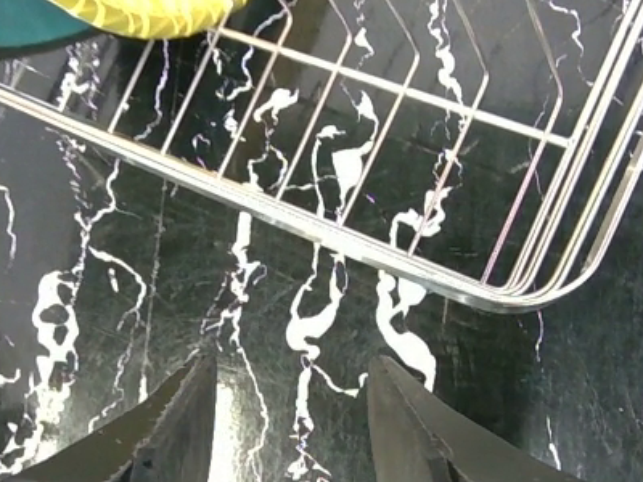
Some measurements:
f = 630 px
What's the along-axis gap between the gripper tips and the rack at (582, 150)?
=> The forward distance from the fingertips along the tool axis to the rack at (582, 150) is 5.1 inches.
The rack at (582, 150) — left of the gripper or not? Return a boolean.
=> False
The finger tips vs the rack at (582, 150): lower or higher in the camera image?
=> The finger tips are lower in the camera image.
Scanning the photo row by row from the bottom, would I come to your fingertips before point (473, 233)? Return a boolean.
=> True.
